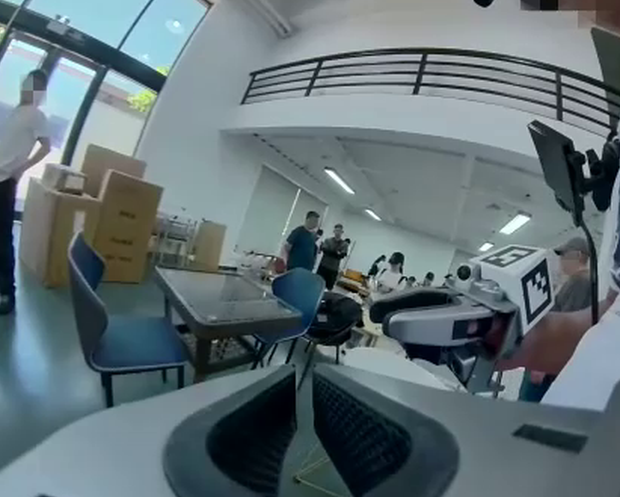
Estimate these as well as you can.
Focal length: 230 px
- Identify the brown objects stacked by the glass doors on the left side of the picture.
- They are cardboard boxes.
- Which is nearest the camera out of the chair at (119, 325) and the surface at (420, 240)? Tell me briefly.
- The chair at (119, 325), I think.
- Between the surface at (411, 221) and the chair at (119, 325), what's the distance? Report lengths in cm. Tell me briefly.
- That's roughly 588 cm.
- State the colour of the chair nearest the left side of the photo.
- Dark blue
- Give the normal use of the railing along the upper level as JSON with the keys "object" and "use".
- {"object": "railing", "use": "keeping people from falling off the upper level"}
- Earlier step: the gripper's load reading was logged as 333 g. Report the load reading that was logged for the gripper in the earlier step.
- The logged load reading was 333 g.
